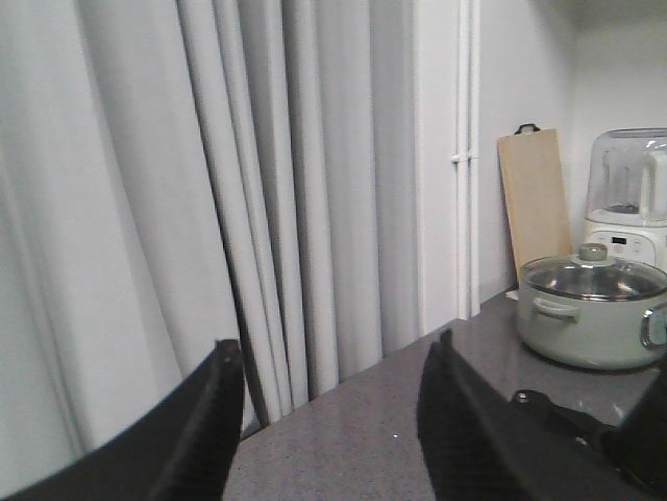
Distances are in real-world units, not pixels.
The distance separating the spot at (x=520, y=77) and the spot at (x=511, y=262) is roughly 0.45m.
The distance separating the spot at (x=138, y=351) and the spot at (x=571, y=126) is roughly 1.36m.
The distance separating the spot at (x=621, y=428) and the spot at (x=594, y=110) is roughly 1.36m.
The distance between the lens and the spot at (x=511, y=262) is 1.30m.
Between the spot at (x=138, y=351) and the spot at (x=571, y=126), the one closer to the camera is the spot at (x=138, y=351).
